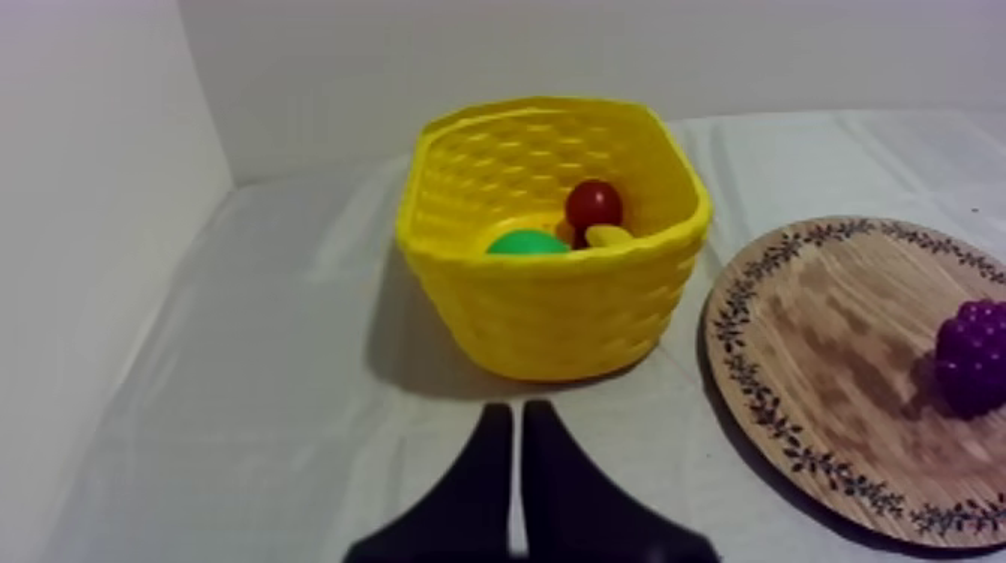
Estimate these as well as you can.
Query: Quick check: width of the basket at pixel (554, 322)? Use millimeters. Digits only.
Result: 173
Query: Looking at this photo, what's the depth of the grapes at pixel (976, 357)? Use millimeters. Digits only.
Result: 260
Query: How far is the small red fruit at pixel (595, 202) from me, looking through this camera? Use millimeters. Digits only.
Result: 460
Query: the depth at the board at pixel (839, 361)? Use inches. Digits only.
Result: 12.8
